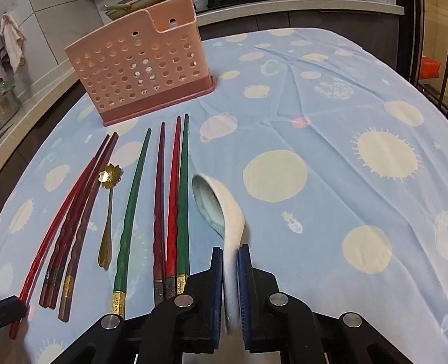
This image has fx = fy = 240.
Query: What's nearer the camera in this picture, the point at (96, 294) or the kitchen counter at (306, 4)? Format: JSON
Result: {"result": "point at (96, 294)"}
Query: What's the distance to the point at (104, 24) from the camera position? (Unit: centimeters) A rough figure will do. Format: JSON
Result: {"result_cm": 111}
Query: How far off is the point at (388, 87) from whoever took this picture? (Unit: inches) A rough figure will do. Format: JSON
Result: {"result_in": 10}
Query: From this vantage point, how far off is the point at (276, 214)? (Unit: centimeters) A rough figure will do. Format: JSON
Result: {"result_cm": 16}
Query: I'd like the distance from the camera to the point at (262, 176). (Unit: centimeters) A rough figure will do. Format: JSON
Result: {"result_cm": 19}
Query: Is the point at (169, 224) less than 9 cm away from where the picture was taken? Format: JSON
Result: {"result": false}
